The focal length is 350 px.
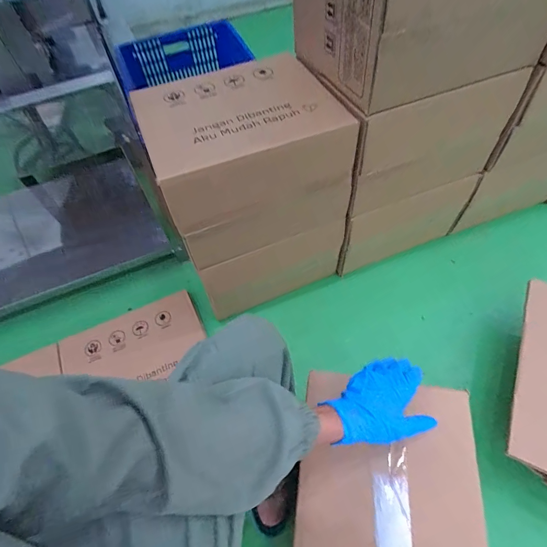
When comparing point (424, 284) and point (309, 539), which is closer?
point (309, 539)

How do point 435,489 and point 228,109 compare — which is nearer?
point 435,489

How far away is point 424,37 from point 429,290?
63.9 centimetres

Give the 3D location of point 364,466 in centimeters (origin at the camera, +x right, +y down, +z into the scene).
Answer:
(12.8, 27.3, 49.3)

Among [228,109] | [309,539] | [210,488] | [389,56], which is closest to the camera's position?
[210,488]

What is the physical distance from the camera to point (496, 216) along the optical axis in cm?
111.7

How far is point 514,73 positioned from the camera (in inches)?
25.96

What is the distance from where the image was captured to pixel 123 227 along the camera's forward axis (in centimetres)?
151.1

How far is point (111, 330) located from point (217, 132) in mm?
640

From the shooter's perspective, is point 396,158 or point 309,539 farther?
point 396,158

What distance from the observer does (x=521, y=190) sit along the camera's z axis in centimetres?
104.8

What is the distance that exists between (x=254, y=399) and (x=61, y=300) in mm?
925

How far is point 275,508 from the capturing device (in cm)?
71.1

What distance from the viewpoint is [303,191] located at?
700 millimetres

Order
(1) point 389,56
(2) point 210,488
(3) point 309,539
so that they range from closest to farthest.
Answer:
(2) point 210,488 → (3) point 309,539 → (1) point 389,56

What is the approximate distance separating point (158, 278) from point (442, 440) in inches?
34.24

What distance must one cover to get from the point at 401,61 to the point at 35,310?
1.138m

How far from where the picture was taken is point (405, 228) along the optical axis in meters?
0.963

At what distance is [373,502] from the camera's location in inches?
18.46

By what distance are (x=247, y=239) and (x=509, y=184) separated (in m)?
0.791

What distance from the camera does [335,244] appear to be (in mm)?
902

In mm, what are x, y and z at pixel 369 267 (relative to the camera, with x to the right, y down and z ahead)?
(285, -18, 1029)

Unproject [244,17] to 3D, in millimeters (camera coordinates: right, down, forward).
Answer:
(-167, -1473, 2005)
